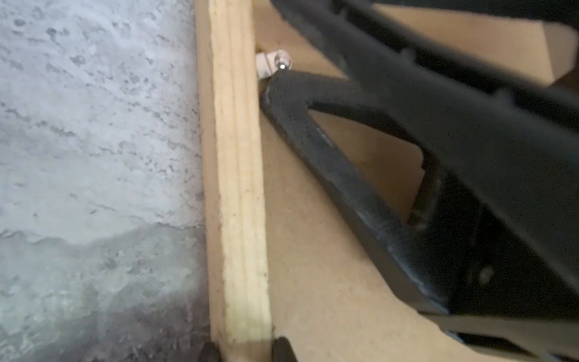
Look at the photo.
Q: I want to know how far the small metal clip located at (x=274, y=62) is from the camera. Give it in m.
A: Depth: 0.108 m.
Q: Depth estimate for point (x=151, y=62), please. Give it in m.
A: Somewhere near 0.096 m.
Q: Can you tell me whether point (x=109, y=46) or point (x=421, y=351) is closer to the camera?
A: Should be point (x=109, y=46).
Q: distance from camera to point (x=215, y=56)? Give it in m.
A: That's 0.085 m.
